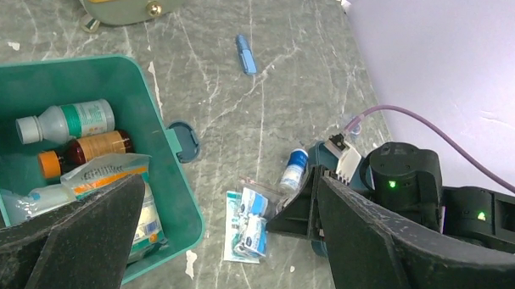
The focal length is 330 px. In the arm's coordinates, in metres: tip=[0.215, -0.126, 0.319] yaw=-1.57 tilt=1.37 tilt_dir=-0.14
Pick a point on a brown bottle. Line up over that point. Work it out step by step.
Brown bottle: at (58, 162)
Going straight down, the gripper lands at: (96, 255)
Gap right in the image ≈ -0.066 m
Gap up in the image ≈ 0.089 m
Image right, in the arm's axes = (cos(yaw), sin(yaw)) = (cos(-1.57), sin(-1.57)) = (0.001, -1.000)
Image up, in the arm's axes = (-sin(yaw), cos(yaw)) = (1.000, 0.001)
Move = gap right · image right + gap up · image up = -0.066 · (0.001, -1.000) + 0.089 · (1.000, 0.001) = (0.089, 0.066) m
Target = tip + move = (0.215, -0.126) + (0.089, 0.066) = (0.304, -0.060) m
Distance to move = √(0.089² + 0.066²) = 0.111 m
Lined up before the move (within 0.02 m)? 0.111 ≥ 0.02, so no
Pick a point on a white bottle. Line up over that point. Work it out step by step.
White bottle: at (61, 124)
Going straight down, the gripper lands at: (96, 255)
Gap right in the image ≈ -0.073 m
Gap up in the image ≈ 0.132 m
Image right, in the arm's axes = (cos(yaw), sin(yaw)) = (cos(-1.57), sin(-1.57)) = (0.001, -1.000)
Image up, in the arm's axes = (-sin(yaw), cos(yaw)) = (1.000, 0.001)
Move = gap right · image right + gap up · image up = -0.073 · (0.001, -1.000) + 0.132 · (1.000, 0.001) = (0.132, 0.073) m
Target = tip + move = (0.215, -0.126) + (0.132, 0.073) = (0.347, -0.053) m
Distance to move = √(0.132² + 0.073²) = 0.151 m
Lined up before the move (within 0.02 m)? 0.151 ≥ 0.02, so no
